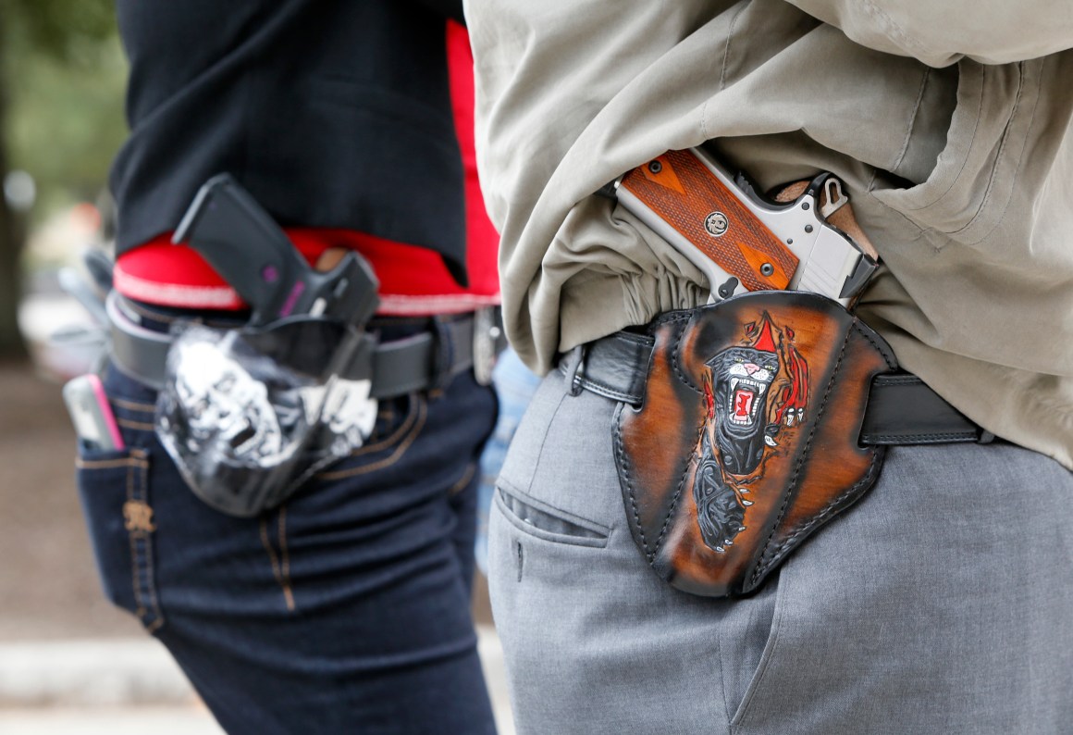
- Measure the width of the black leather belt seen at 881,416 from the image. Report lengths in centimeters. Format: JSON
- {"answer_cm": 3.3}
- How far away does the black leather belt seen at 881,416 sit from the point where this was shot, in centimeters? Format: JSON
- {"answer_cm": 76.7}
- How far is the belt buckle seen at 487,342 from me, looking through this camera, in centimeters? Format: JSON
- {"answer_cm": 109.7}
